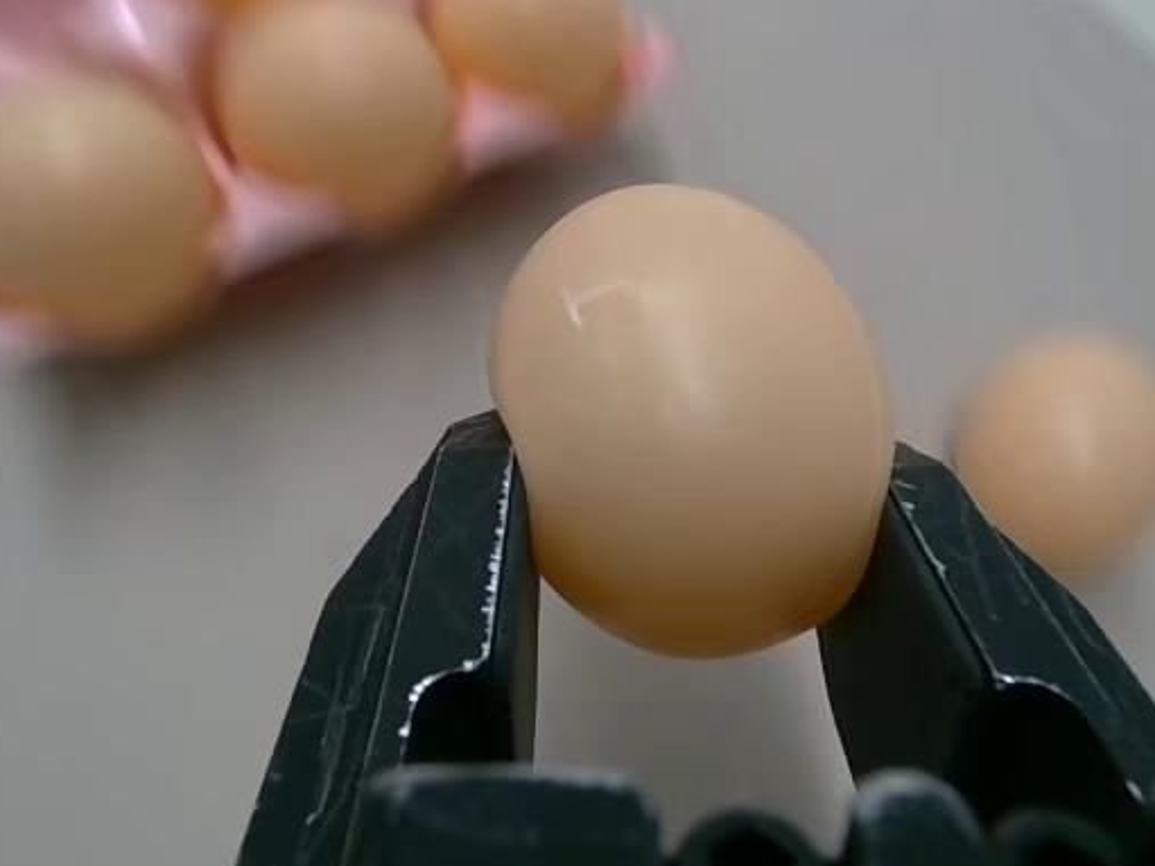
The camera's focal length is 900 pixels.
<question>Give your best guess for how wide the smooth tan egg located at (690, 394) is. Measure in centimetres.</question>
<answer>Maybe 3.2 centimetres.</answer>
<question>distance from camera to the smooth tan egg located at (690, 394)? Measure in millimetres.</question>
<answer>That's 71 millimetres.</answer>
